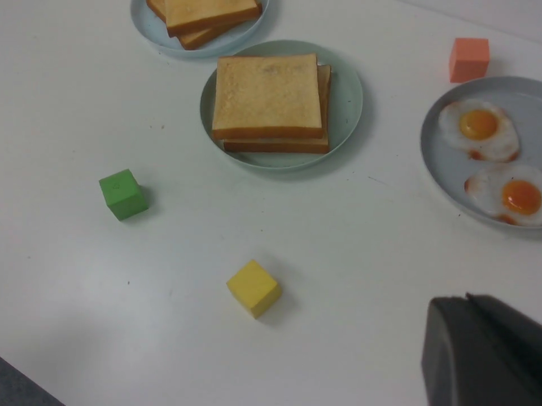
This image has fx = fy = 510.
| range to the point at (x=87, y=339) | 490 mm |
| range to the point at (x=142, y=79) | 646 mm |
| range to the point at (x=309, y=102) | 545 mm |
